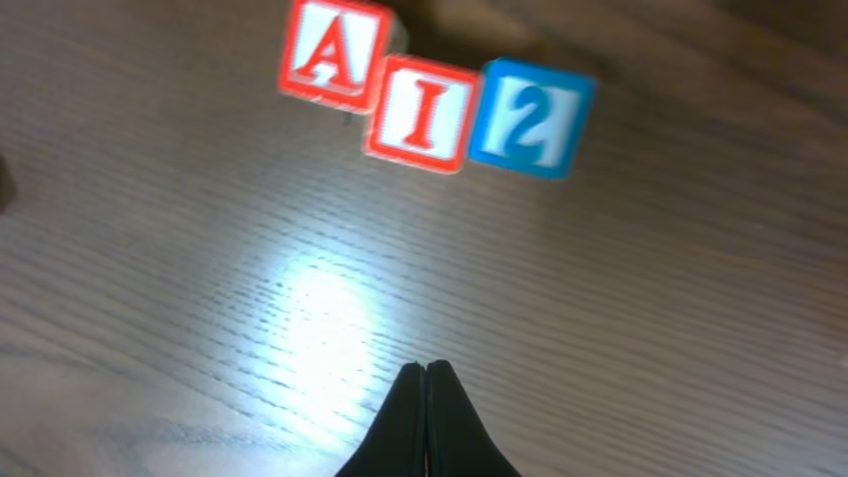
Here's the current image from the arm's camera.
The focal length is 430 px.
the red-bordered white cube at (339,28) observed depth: 4.9 in
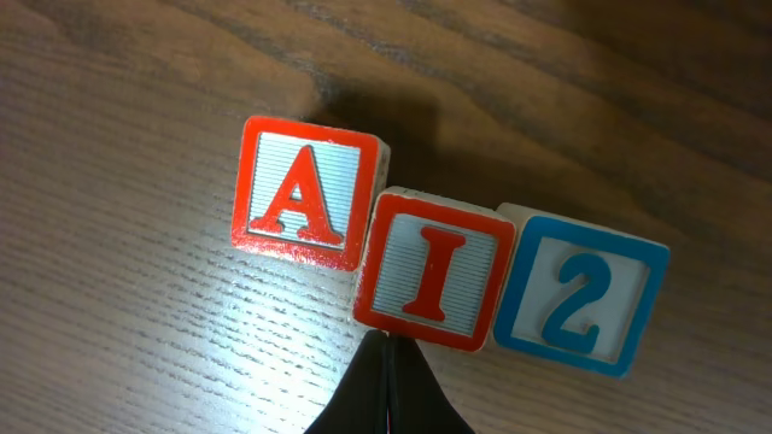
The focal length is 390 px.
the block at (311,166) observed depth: 3.3 in
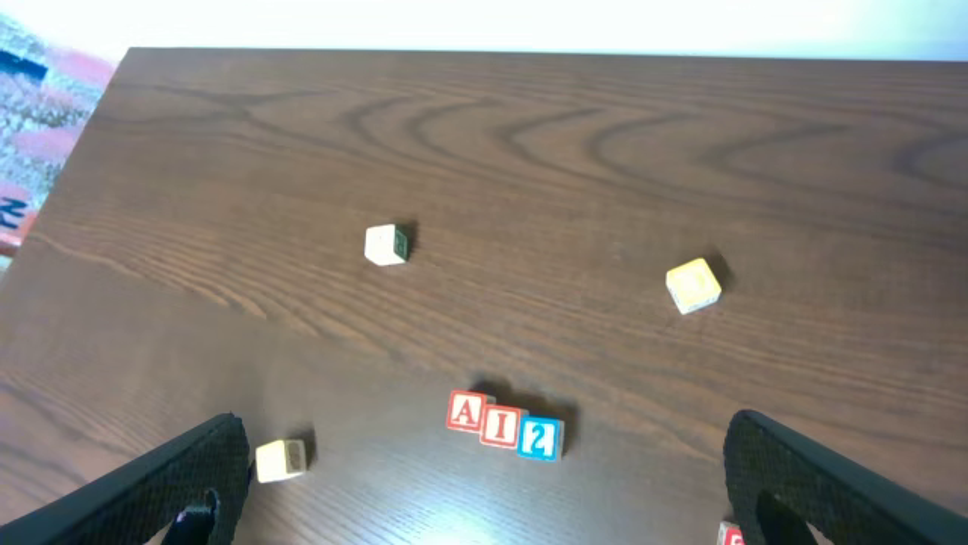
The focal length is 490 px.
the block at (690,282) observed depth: 14.6 in
